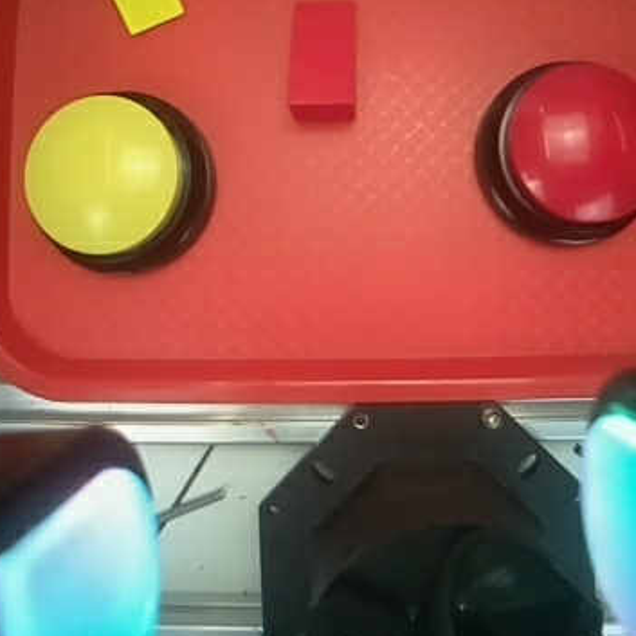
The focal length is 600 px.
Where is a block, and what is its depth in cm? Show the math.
Pixel: (323, 62)
Endpoints: (289, 61), (355, 61)
Size in the image = 355 - 289 = 66 px
Real size ≈ 3.0 cm
Distance = focal length × real size / size in the image = 600 × 3.0 / 66 = 27.3 cm
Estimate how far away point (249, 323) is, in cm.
28.3
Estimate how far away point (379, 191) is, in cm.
28.8
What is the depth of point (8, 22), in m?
0.285
